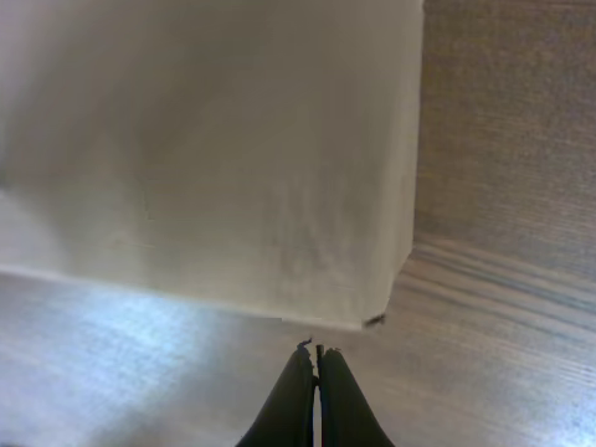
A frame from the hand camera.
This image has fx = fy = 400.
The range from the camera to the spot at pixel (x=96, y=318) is 0.36 m.
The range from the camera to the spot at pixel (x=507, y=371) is 0.23 m.
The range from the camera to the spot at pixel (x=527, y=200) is 0.22 m.
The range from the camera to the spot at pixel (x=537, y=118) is 0.21 m.
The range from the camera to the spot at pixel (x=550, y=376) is 0.22 m.
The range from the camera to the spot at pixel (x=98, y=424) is 0.39 m.
